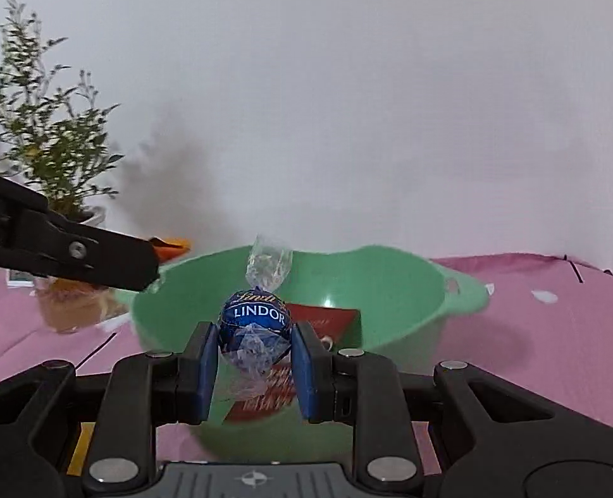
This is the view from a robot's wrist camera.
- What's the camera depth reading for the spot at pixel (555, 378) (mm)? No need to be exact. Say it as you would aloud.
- three hundred ten millimetres
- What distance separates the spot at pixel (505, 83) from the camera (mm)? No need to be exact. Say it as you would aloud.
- four hundred sixty-seven millimetres
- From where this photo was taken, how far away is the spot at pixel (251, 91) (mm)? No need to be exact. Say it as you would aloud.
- five hundred six millimetres
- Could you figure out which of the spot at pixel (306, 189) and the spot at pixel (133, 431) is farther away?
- the spot at pixel (306, 189)
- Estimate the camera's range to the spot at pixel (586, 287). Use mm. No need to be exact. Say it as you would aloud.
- four hundred twenty-six millimetres
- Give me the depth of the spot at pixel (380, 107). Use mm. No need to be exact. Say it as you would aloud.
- four hundred ninety-five millimetres
